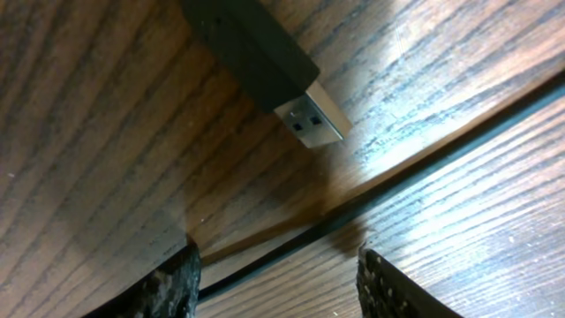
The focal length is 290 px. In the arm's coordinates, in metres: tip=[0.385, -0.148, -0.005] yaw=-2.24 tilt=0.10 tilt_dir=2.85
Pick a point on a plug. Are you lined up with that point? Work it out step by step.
Plug: pixel (245, 38)
Spot straight below the gripper: (280, 253)
Error right in the image: about -0.007 m
Error up in the image: about 0.070 m
Image right, in the arm's axes = (cos(yaw), sin(yaw)) = (cos(-2.24), sin(-2.24)) = (-0.620, -0.784)
Image up, in the arm's axes = (-sin(yaw), cos(yaw)) = (0.784, -0.620)
Move = error right * image right + error up * image up = -0.007 * (-0.620, -0.784) + 0.070 * (0.784, -0.620) = (0.059, -0.038) m
Goal = tip + move = (0.385, -0.148) + (0.059, -0.038) = (0.444, -0.186) m
Distance to move = sqrt(0.059^2 + (-0.038)^2) = 0.070 m
Lined up (within 0.02 m)? 0.070 >= 0.02, so no
